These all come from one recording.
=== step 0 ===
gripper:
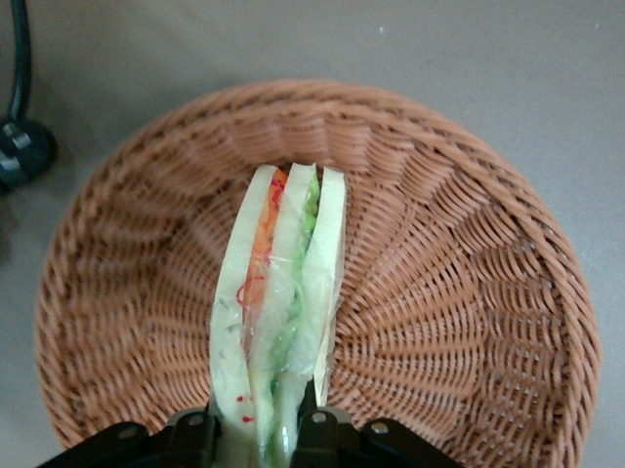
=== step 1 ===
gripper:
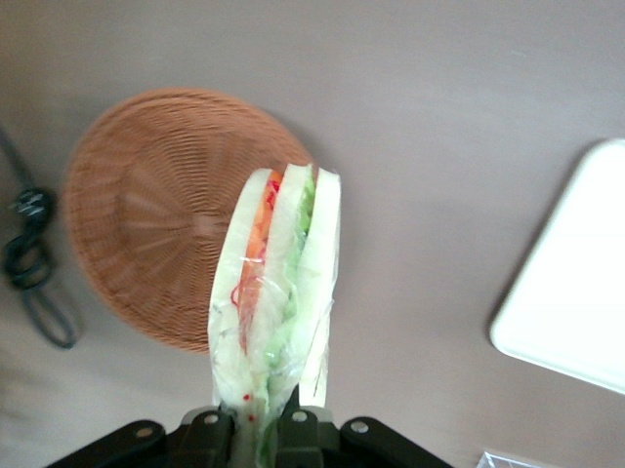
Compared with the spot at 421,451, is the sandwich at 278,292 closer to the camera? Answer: No
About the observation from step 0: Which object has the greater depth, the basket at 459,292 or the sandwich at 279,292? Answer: basket
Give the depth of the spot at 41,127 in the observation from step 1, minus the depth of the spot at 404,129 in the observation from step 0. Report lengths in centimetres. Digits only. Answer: 26.8
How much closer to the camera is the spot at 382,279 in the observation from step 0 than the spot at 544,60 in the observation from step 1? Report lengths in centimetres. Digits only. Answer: 14.5
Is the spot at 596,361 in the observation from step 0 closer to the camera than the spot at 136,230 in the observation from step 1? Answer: Yes
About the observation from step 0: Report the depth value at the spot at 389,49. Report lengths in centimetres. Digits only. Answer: 21.8
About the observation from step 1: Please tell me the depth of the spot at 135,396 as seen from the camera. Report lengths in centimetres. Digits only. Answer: 55.0
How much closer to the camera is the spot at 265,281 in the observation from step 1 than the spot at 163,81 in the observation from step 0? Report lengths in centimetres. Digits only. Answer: 8.7
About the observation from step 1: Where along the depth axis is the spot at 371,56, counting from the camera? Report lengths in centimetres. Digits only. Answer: 38.2
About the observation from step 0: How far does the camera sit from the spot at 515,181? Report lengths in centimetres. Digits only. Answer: 17.3
